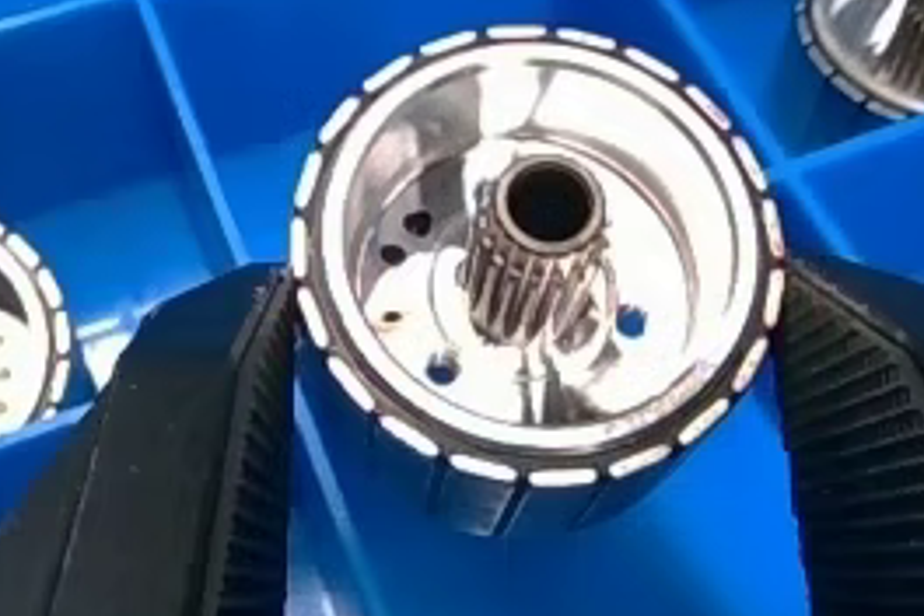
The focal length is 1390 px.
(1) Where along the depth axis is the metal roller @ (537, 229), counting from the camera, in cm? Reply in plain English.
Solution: The metal roller @ (537, 229) lies at roughly 10.4 cm from the camera.
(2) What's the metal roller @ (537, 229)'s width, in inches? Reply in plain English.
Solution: Width-wise, the metal roller @ (537, 229) comes in at 1.4 in.
